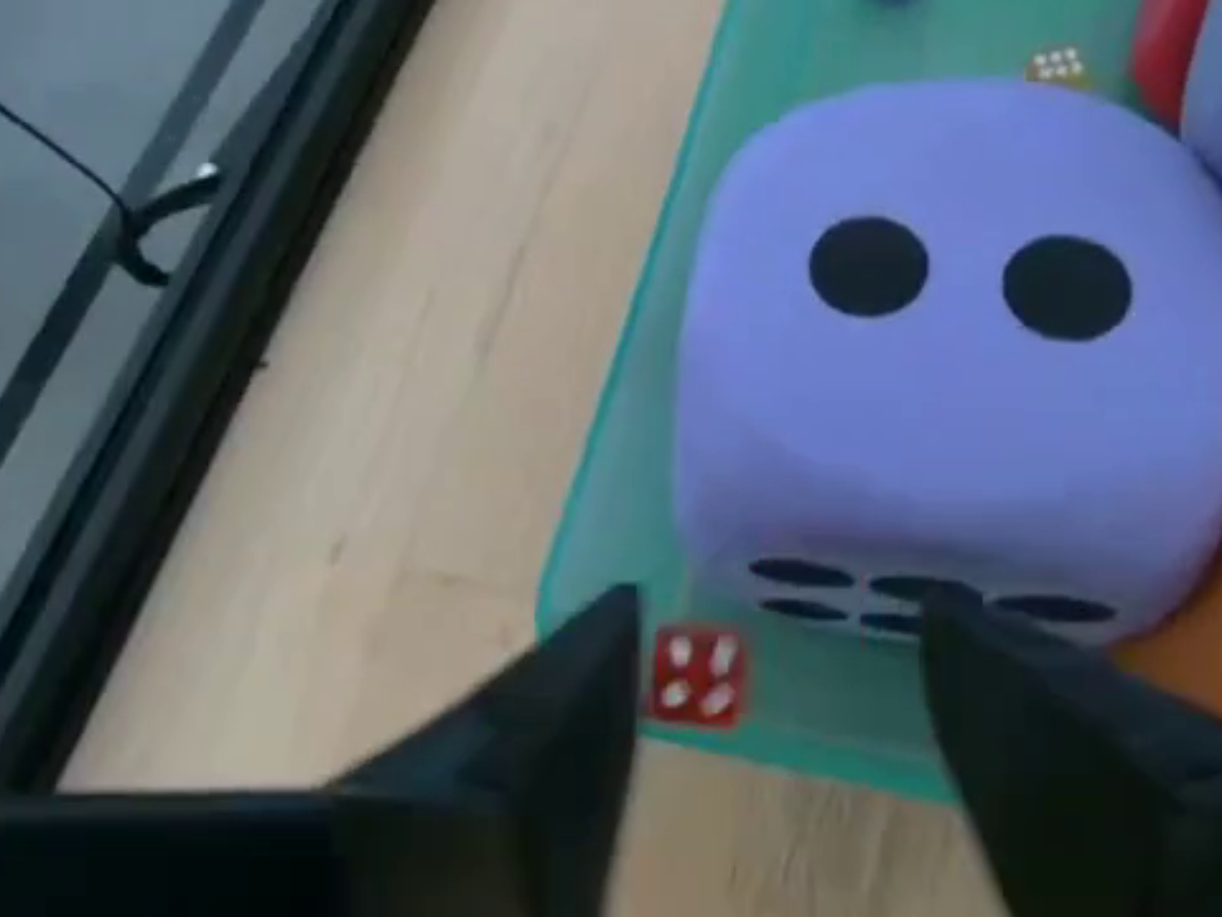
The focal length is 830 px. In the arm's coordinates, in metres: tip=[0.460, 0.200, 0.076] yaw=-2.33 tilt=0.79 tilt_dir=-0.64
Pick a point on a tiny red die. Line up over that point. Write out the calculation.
Tiny red die: pixel (698, 673)
Spot straight below the gripper: (796, 694)
Offset right in the picture: about -0.013 m
Offset up in the picture: about -0.005 m, ignoring height (the point only appears above the landing spot because of the viewpoint)
Picture right, in the arm's axes = (cos(yaw), sin(yaw)) = (cos(-2.33), sin(-2.33)) = (-0.688, -0.725)
Picture up, in the arm's axes = (-sin(yaw), cos(yaw)) = (0.725, -0.688)
Move = offset right * picture right + offset up * picture up = -0.013 * (-0.688, -0.725) + (-0.005) * (0.725, -0.688) = (0.005, 0.013) m
New position = tip + move = (0.460, 0.200) + (0.005, 0.013) = (0.465, 0.213) m
Distance to move = sqrt(0.005^2 + 0.013^2) = 0.014 m
Lined up to begin with (within 0.02 m)? 0.014 < 0.02, so yes
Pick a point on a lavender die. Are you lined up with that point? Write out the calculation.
Lavender die: pixel (966, 360)
Spot straight below the gripper: (796, 694)
Offset right in the picture: about 0.023 m
Offset up in the picture: about 0.023 m
Picture right, in the arm's axes = (cos(yaw), sin(yaw)) = (cos(-2.33), sin(-2.33)) = (-0.688, -0.725)
Picture up, in the arm's axes = (-sin(yaw), cos(yaw)) = (0.725, -0.688)
Move = offset right * picture right + offset up * picture up = 0.023 * (-0.688, -0.725) + 0.023 * (0.725, -0.688) = (0.001, -0.032) m
New position = tip + move = (0.460, 0.200) + (0.001, -0.032) = (0.461, 0.168) m
Distance to move = sqrt(0.001^2 + (-0.032)^2) = 0.032 m
Lined up (within 0.02 m)? 0.032 >= 0.02, so no
